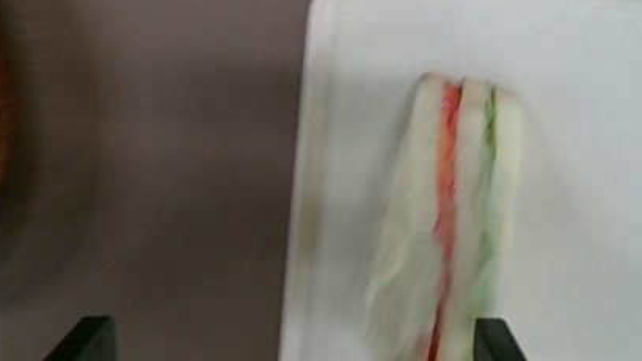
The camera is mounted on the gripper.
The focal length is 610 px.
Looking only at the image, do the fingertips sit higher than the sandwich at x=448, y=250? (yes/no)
No.
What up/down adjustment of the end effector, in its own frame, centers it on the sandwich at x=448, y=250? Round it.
Down 1in.
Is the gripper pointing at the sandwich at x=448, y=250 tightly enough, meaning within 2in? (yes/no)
No.
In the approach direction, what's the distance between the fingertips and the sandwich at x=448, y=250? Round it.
5in.
